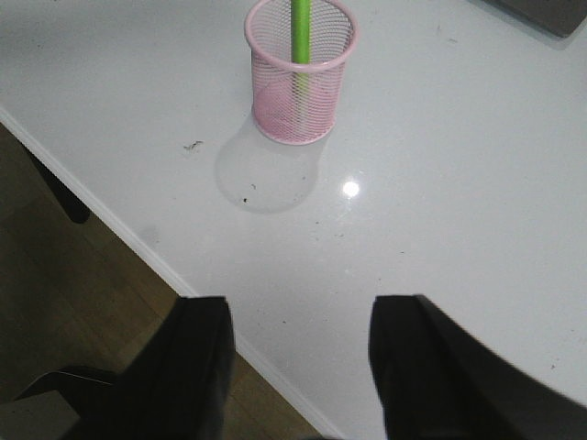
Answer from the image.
### What's the z-distance of the holder at x=274, y=100 from the camera? No need to be exact.
Roughly 0.38 meters from the viewpoint.

### What's the depth to point x=420, y=388? No need to be exact.
Around 0.08 meters.

### Measure how far the holder at x=274, y=100 and point x=548, y=89 are from each other. No need to be exact.
Best guess: 0.30 meters.

### Report the depth value at point x=580, y=23. No need to be exact.
It's 0.52 meters away.

### Let me check the distance from point x=488, y=312 to point x=500, y=228. No need to be exact.
About 0.08 meters, straight-line.

### Can you estimate how far point x=381, y=155 is from point x=219, y=346? No need to be exact.
That's roughly 0.35 meters.

